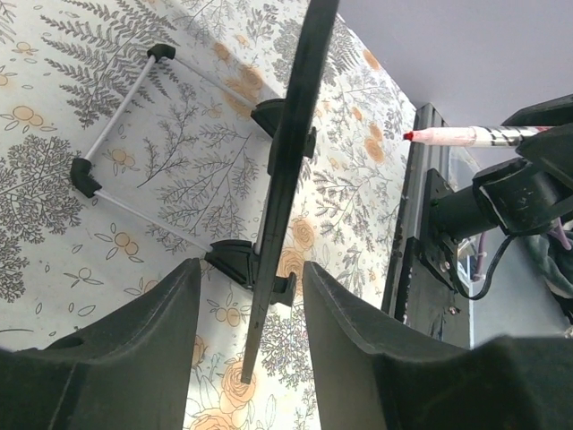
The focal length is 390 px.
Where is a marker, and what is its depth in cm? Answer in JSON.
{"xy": [445, 136], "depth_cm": 17.3}
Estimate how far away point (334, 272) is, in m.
0.354
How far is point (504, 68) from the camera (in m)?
0.651
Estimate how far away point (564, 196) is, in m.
0.412
